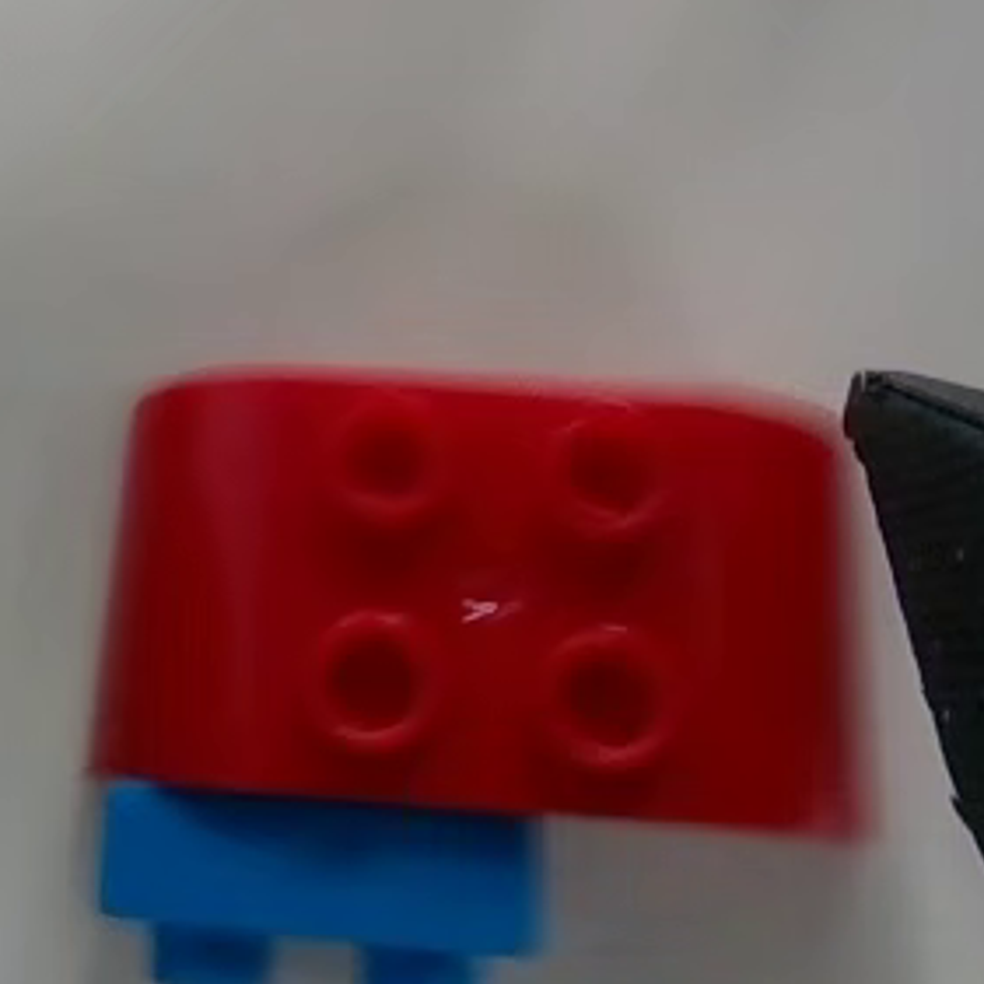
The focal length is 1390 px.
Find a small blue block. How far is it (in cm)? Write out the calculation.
Pixel: (313, 908)
Edges: (100, 880), (540, 923)
Size in pixels = sqrt((540 - 100)**2 + (923 - 880)**2) = 442 px
Actual size ~ 3.2 cm
Depth = focal length * actual size / size in pixels = 1390 * 3.2 / 442 = 10.1 cm
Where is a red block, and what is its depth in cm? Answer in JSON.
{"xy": [477, 600], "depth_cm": 9.8}
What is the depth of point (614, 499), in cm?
10.0
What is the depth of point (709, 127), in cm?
12.8
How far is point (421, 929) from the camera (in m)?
0.097
